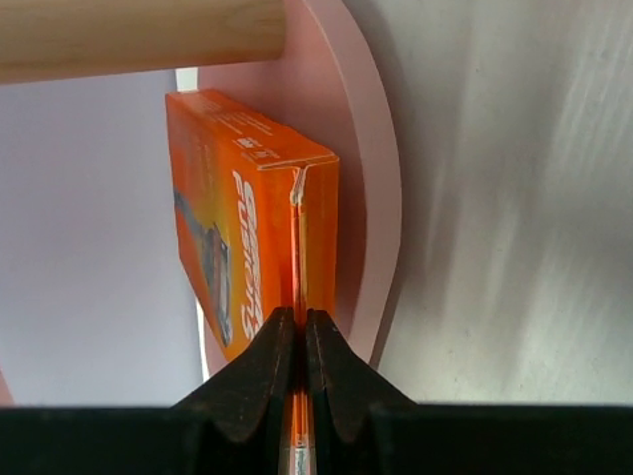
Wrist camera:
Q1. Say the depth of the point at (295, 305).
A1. I'd estimate 13.9 centimetres.

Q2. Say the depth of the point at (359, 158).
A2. I'd estimate 17.9 centimetres.

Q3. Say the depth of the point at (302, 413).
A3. I'd estimate 13.9 centimetres.

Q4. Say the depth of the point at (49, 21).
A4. I'd estimate 16.4 centimetres.

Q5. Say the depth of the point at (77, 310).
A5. I'd estimate 51.6 centimetres.

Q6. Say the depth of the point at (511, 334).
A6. I'd estimate 17.3 centimetres.

